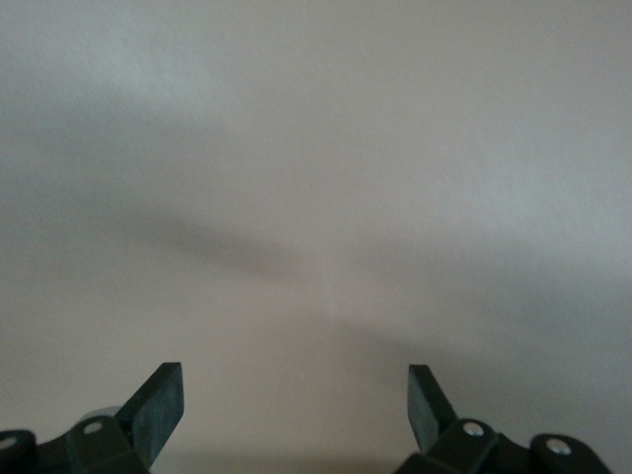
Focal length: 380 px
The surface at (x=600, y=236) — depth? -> Roughly 29 cm.
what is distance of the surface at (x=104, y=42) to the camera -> Roughly 27 cm.
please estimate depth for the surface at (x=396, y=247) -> Roughly 29 cm.
